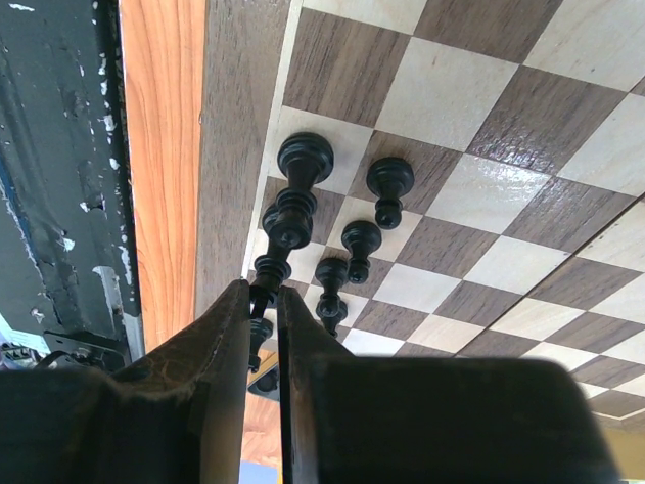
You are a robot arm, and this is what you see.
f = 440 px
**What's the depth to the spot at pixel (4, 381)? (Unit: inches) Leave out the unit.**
1.2

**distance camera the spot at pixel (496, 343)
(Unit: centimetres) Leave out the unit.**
23.0

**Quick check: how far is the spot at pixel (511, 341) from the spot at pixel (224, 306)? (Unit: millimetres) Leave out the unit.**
166

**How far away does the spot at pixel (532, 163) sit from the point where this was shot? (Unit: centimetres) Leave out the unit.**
14.3

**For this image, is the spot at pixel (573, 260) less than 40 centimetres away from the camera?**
yep

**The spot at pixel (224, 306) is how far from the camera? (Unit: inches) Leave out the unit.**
4.6

